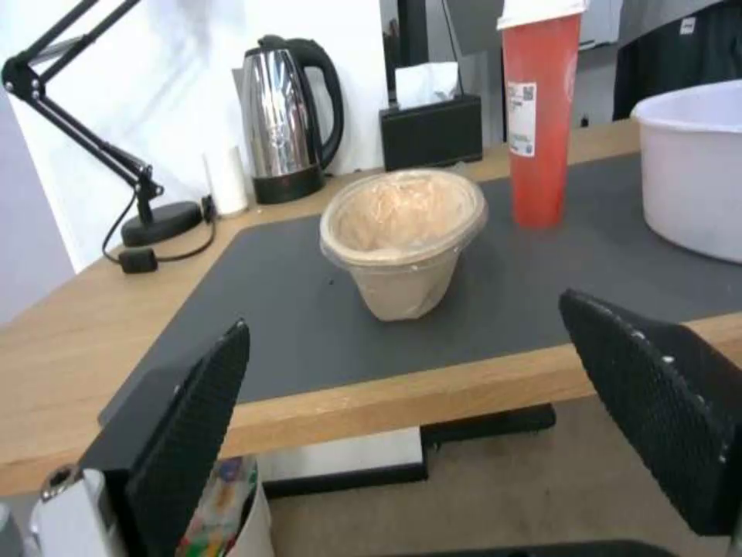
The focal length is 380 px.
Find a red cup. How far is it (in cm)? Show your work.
Location: (542, 47)
Endpoints: (508, 116), (568, 122)
Apparent size = sqrt((568 - 508)^2 + (122 - 116)^2) = 60 px
True size: about 6.3 cm
Distance = focal length * true size / apparent size = 380 * 6.3 / 60 = 39.9 cm
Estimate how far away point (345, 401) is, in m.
0.270
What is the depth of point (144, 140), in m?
0.905
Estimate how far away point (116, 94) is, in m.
0.872
